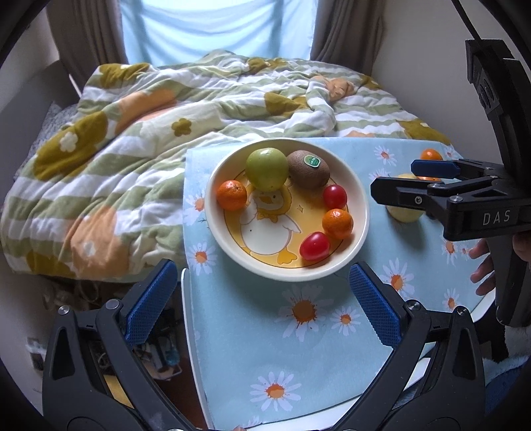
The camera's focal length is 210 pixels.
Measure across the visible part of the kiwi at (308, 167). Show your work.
Physical span ~ 5.1 cm
Endpoints: (306, 151), (311, 189)
Span in pixels = sqrt((311 - 306)**2 + (189 - 151)**2) = 38 px
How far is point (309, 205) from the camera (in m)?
0.263
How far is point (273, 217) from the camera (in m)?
0.251
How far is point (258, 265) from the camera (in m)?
0.198
